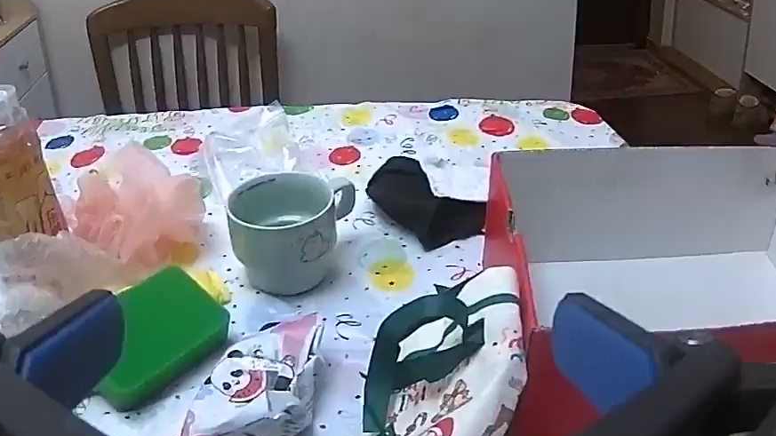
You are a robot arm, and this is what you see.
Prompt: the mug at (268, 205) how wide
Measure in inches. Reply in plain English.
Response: A grasp on the mug at (268, 205) requires a jaw opening of about 3.4 inches.

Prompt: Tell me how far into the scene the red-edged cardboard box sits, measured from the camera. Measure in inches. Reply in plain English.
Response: The z-distance from the camera to the red-edged cardboard box is 20.8 inches.

